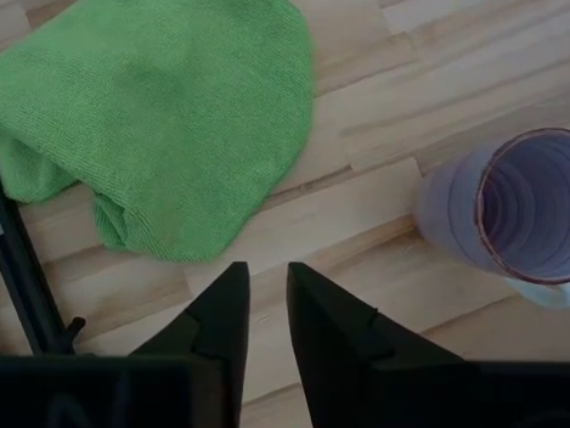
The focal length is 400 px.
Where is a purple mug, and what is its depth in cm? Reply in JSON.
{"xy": [534, 206], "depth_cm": 26.4}
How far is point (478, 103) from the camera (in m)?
0.319
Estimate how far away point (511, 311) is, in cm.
32.1
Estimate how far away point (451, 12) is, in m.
0.318
